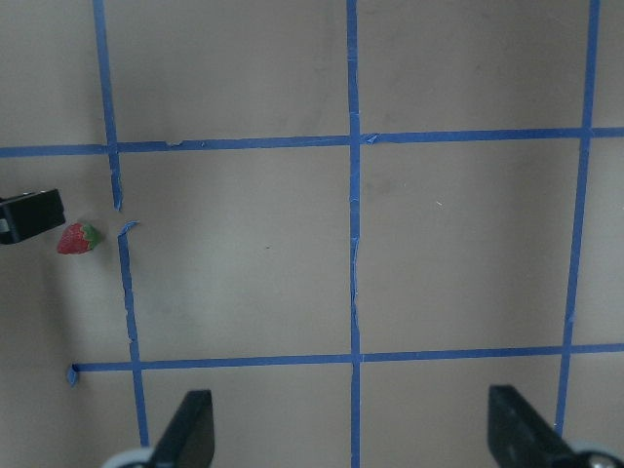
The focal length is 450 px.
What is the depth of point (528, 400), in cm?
52.6
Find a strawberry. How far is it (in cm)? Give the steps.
Pixel: (79, 238)
Endpoints: (77, 223), (79, 252)
Size in the image = √((79 − 77)² + (252 − 223)²) = 29 px
Real size ≈ 2.9 cm
Distance from the camera = focal length × real size ÷ size in the image = 450 × 2.9 ÷ 29 = 45.0 cm
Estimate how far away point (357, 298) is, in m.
0.495
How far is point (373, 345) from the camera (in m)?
0.507
